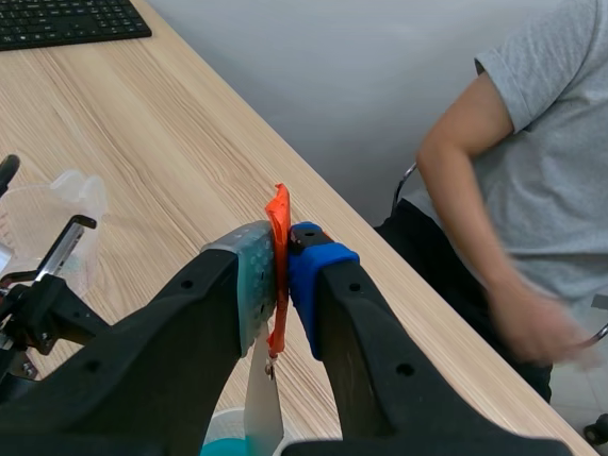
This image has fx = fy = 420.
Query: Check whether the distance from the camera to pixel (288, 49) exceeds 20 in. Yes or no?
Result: Yes.
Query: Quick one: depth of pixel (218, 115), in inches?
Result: Pixel (218, 115) has a depth from the camera of 25.1 in.
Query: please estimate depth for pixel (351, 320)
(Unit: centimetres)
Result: Along the camera's viewing axis, pixel (351, 320) is 7.8 cm out.
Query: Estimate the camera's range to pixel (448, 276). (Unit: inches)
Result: Seen from the camera, pixel (448, 276) lies at a depth of 29.1 in.
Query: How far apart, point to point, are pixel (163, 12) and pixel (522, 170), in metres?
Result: The real-world distance between pixel (163, 12) and pixel (522, 170) is approximately 0.729 m.
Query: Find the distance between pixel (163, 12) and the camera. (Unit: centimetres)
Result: The distance between the lens and pixel (163, 12) is 82.0 cm.
